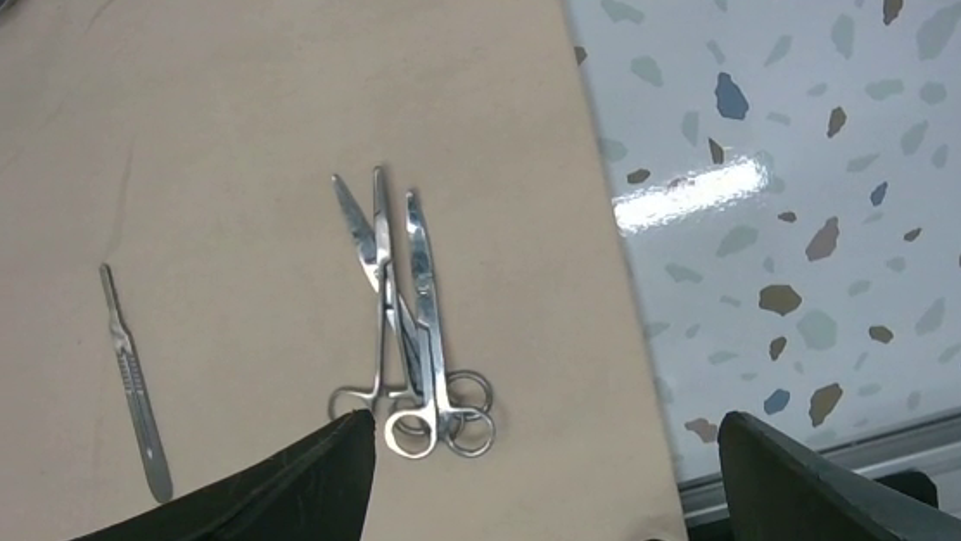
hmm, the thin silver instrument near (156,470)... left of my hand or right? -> left
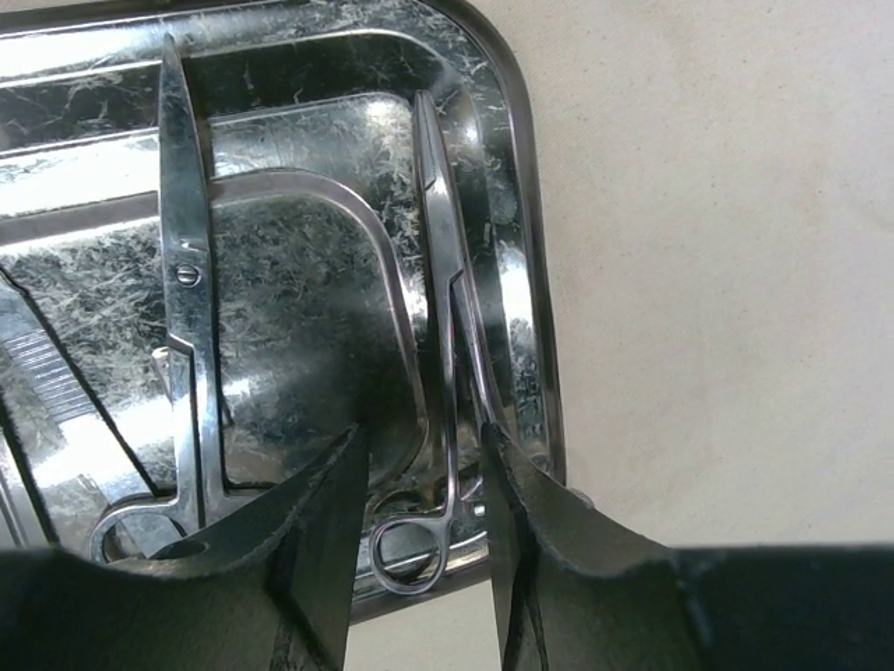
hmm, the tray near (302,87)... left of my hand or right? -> left
